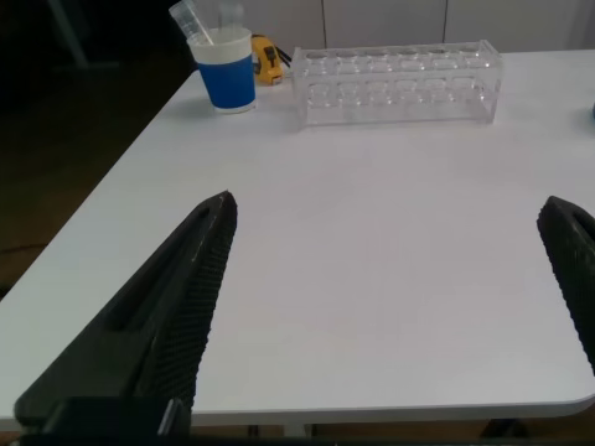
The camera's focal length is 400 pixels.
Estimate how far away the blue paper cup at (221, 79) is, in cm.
47.9
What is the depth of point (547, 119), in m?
0.477
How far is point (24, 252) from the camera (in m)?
1.478
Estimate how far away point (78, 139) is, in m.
2.140
